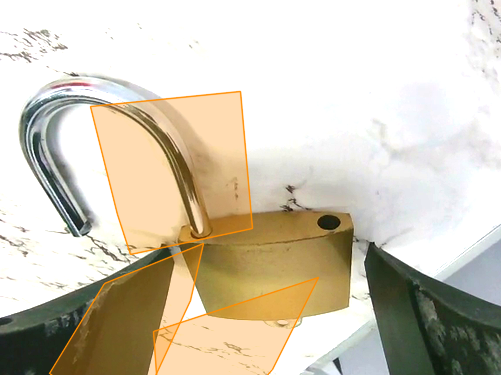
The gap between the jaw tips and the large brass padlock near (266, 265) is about 1.7 cm.
